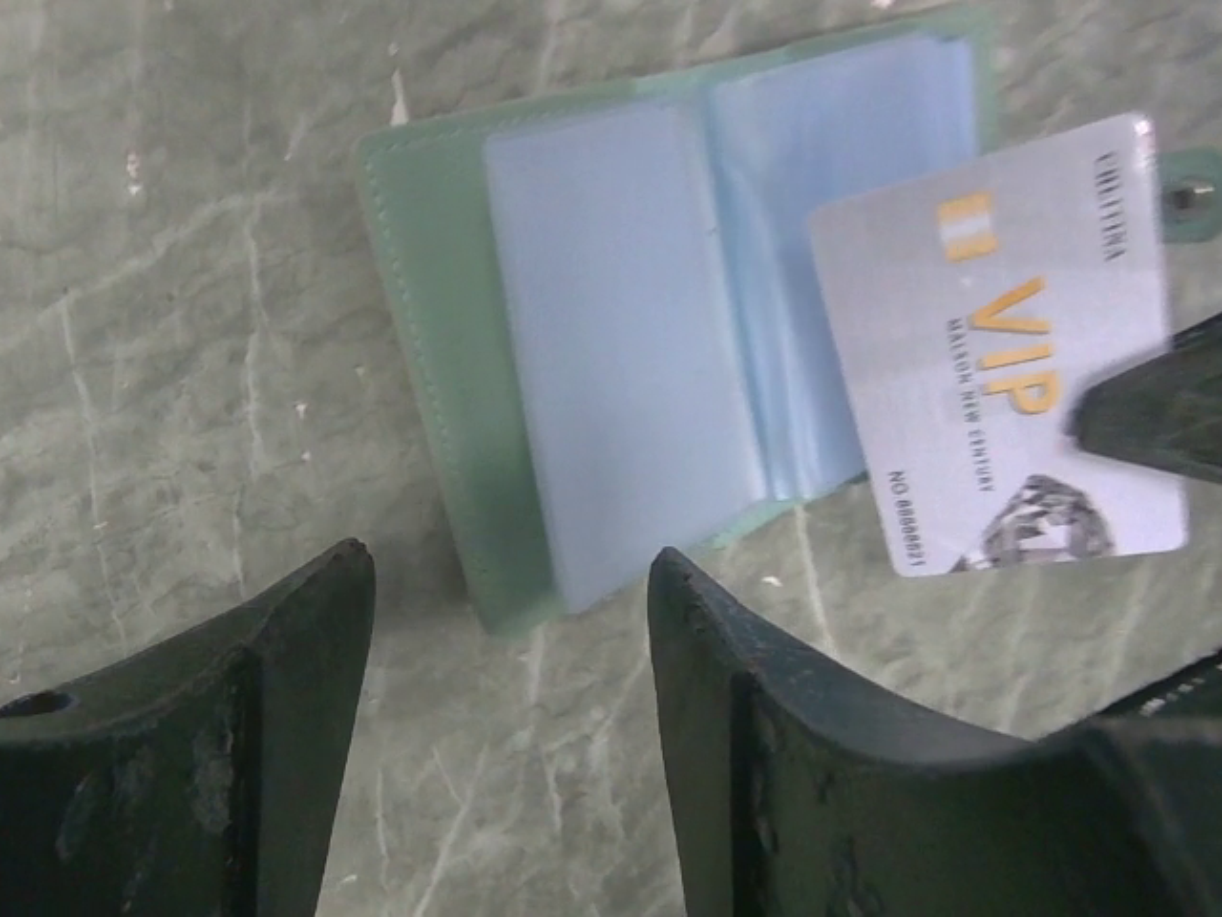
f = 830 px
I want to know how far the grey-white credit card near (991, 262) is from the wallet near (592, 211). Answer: 0.074 meters
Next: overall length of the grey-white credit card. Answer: 0.081 meters
